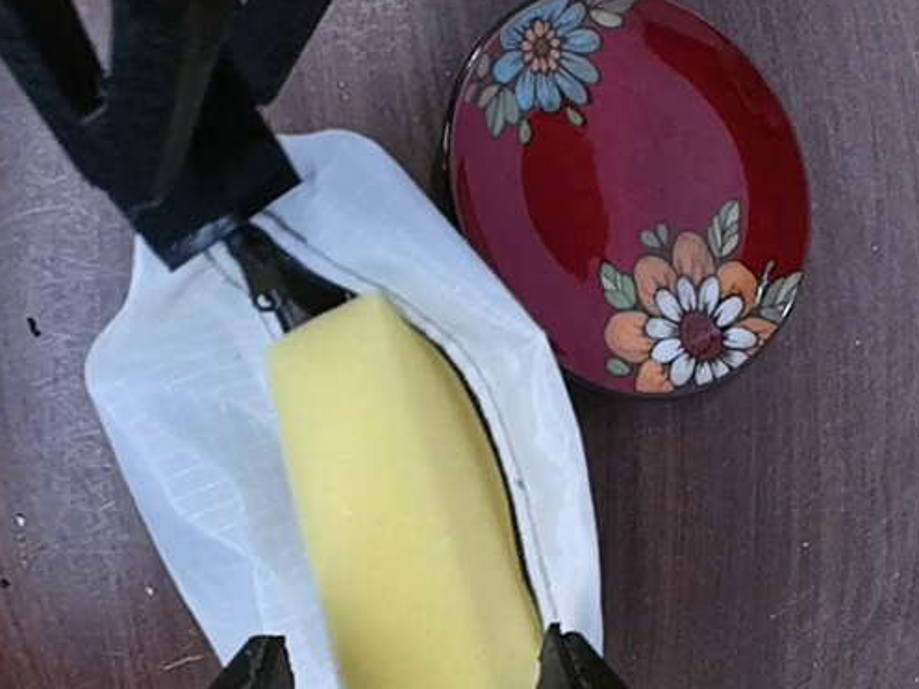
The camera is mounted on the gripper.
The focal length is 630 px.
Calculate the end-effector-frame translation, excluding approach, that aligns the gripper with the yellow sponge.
left: 0.4 cm, up: 1.5 cm
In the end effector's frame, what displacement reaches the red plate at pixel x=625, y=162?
right: 8.0 cm, up: 5.6 cm, forward: 16.6 cm
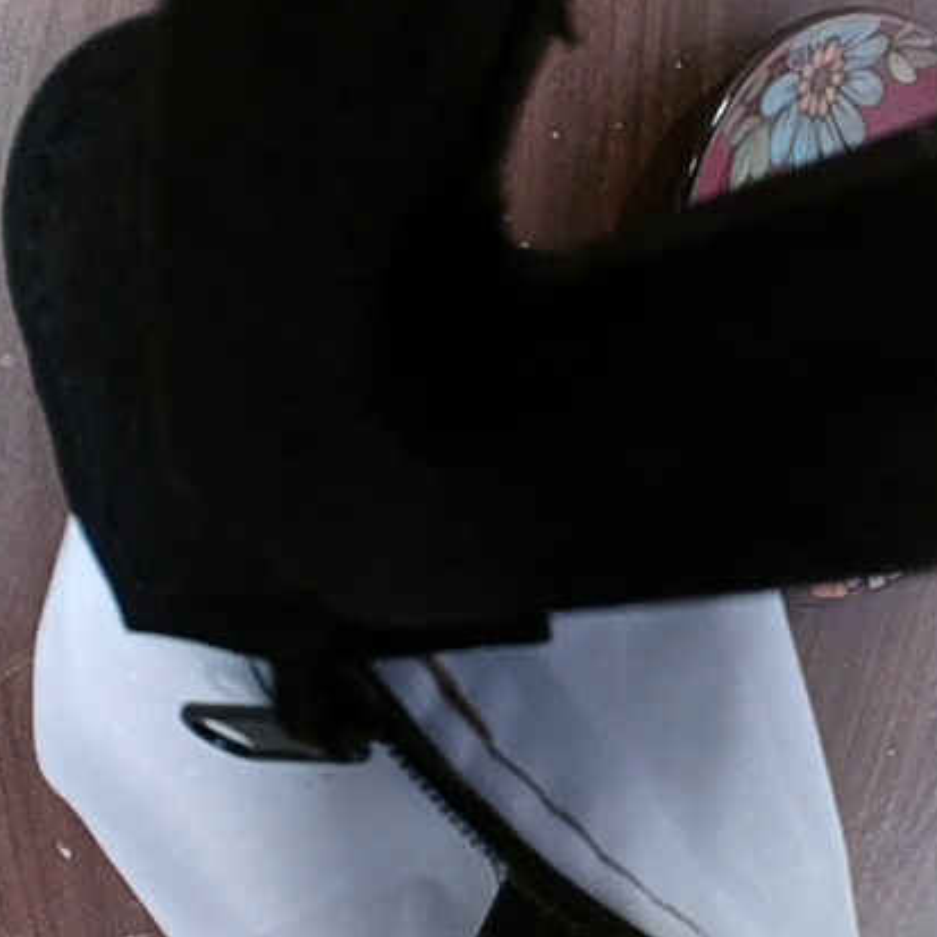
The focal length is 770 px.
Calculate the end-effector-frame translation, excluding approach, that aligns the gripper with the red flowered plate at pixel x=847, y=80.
right: 6.4 cm, up: 10.6 cm
